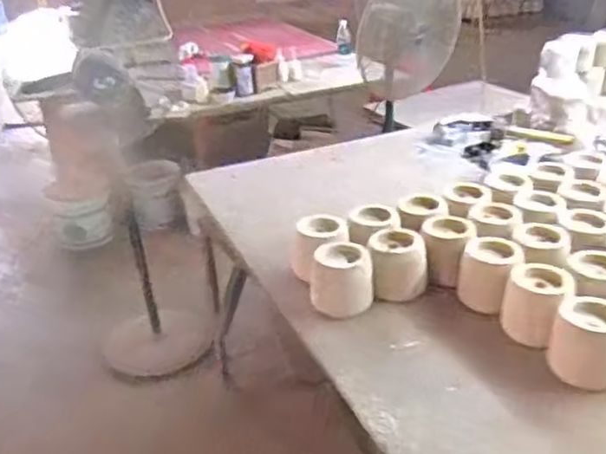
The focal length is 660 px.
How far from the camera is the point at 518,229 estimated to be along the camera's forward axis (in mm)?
1416

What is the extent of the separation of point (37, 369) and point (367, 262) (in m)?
1.404

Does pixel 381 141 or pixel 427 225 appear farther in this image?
pixel 381 141

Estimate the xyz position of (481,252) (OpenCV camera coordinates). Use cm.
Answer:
(36.6, 5.2, 135.4)

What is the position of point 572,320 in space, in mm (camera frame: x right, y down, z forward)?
(475, 164, 1160)

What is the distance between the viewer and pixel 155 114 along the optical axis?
2.128 metres

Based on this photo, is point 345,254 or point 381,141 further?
point 381,141

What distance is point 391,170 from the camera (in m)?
1.962

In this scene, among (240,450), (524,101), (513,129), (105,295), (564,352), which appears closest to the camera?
(564,352)

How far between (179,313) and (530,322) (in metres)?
1.280

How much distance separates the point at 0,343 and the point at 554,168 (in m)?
1.933

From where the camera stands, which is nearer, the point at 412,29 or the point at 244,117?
the point at 412,29

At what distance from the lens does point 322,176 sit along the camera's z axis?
6.495 feet

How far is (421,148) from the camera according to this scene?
2024mm

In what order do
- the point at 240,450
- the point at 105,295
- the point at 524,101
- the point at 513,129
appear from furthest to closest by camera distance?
the point at 105,295, the point at 524,101, the point at 513,129, the point at 240,450

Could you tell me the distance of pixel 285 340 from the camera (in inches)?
82.02

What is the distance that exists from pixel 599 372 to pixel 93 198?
2081 mm

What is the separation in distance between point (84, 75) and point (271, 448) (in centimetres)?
109.4

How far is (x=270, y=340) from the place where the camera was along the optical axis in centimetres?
208.8

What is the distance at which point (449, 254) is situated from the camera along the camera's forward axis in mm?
1395

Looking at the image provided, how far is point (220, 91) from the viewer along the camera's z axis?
97.43 inches

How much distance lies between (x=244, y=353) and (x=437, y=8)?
1.273 meters

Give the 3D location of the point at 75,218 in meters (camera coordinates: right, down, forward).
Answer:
(-0.909, -0.033, 2.662)
